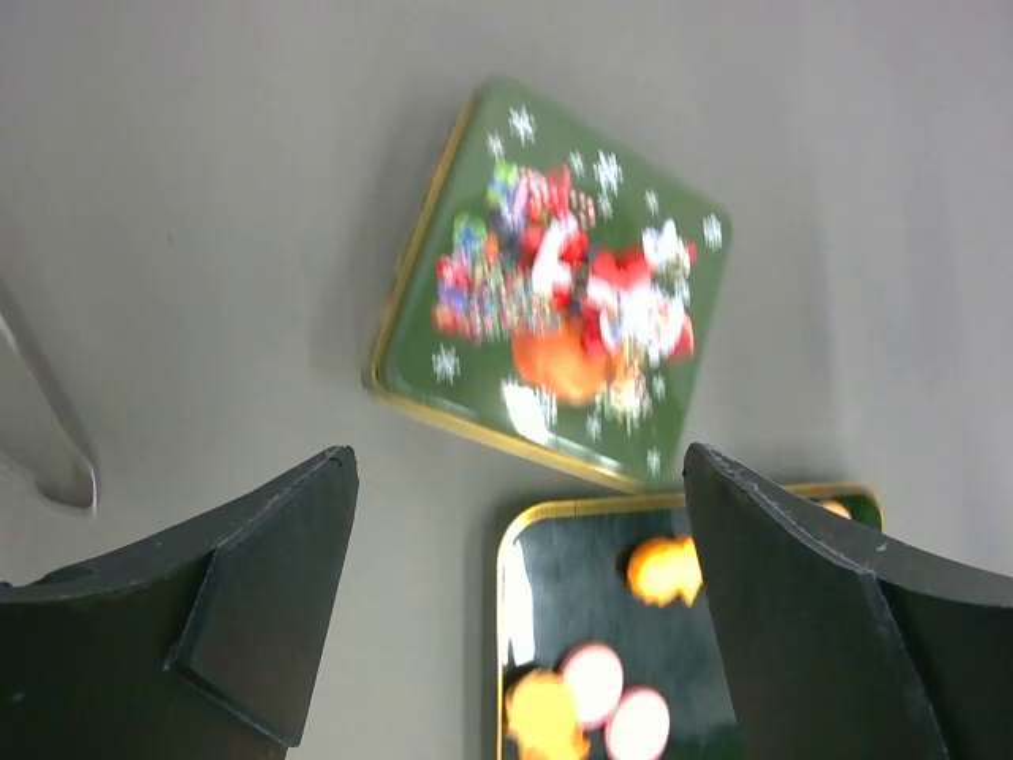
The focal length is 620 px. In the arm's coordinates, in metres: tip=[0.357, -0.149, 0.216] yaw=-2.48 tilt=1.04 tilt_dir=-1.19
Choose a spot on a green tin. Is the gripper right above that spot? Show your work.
Green tin: pixel (546, 323)
Going straight down, the gripper lands at: (363, 453)
Gap right in the image ≈ 0.077 m
Gap up in the image ≈ 0.064 m
Image right, in the arm's axes = (cos(yaw), sin(yaw)) = (cos(-2.48), sin(-2.48)) = (-0.789, -0.614)
Image up, in the arm's axes = (-sin(yaw), cos(yaw)) = (0.614, -0.789)
Move = gap right · image right + gap up · image up = 0.077 · (-0.789, -0.614) + 0.064 · (0.614, -0.789) = (-0.021, -0.098) m
Goal = tip + move = (0.357, -0.149) + (-0.021, -0.098) = (0.336, -0.247) m
Distance to move = √((-0.021)² + (-0.098)²) = 0.100 m
Lined up (within 0.02 m)? 0.100 ≥ 0.02, so no
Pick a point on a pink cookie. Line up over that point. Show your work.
Pink cookie: pixel (592, 668)
Going straight down, the gripper lands at: (363, 453)
Gap right in the image ≈ 0.139 m
Gap up in the image ≈ -0.128 m
Image right, in the arm's axes = (cos(yaw), sin(yaw)) = (cos(-2.48), sin(-2.48)) = (-0.789, -0.614)
Image up, in the arm's axes = (-sin(yaw), cos(yaw)) = (0.614, -0.789)
Move = gap right · image right + gap up · image up = 0.139 · (-0.789, -0.614) + (-0.128) · (0.614, -0.789) = (-0.188, 0.016) m
Goal = tip + move = (0.357, -0.149) + (-0.188, 0.016) = (0.169, -0.133) m
Distance to move = √((-0.188)² + 0.016²) = 0.189 m
Lined up already (within 0.02 m)? 0.189 ≥ 0.02, so no
